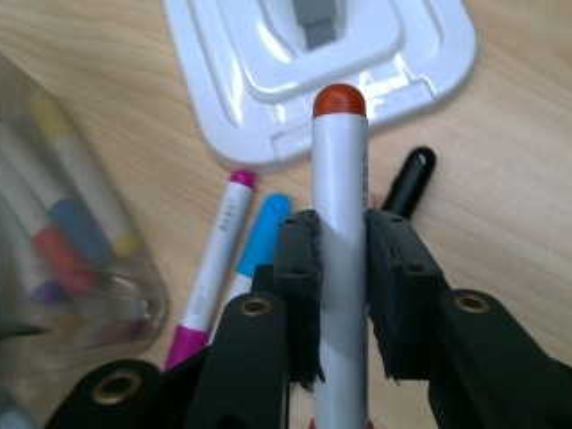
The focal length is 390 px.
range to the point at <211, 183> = 24 cm.
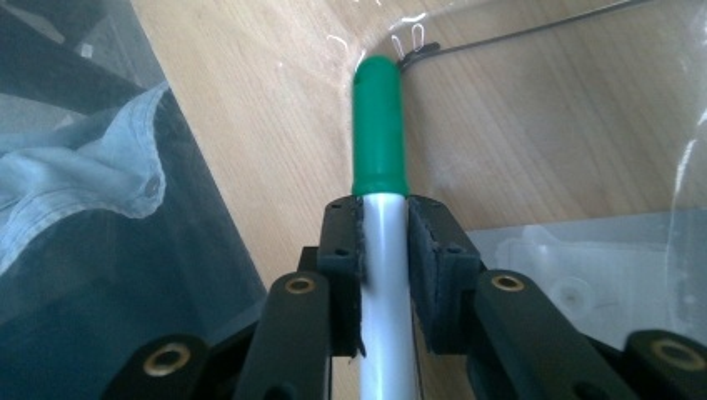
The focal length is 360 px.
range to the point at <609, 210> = 11 cm.
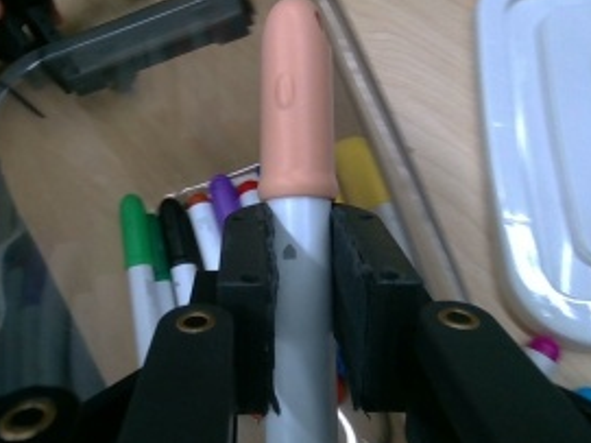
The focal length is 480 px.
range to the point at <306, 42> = 10 cm.
